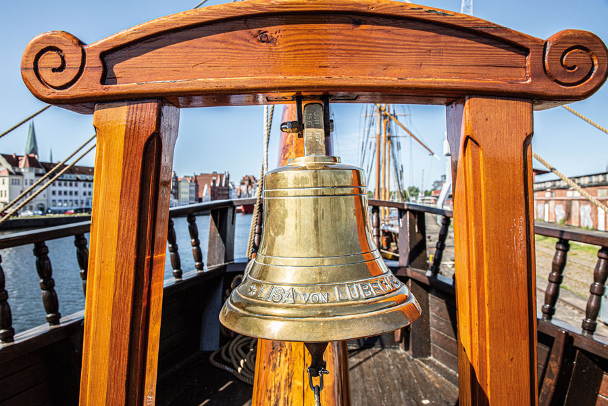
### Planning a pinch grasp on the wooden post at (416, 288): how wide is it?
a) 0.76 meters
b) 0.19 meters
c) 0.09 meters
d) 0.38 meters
b

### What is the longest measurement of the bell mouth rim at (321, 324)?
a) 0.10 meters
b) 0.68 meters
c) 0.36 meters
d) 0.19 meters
c

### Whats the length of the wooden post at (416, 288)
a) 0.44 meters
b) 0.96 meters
b

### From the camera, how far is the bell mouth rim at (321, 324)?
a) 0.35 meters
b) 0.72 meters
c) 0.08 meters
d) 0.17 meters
b

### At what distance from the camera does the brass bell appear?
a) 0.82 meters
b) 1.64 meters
a

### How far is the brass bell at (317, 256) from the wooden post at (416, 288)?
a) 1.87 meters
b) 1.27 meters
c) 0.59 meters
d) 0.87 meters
a

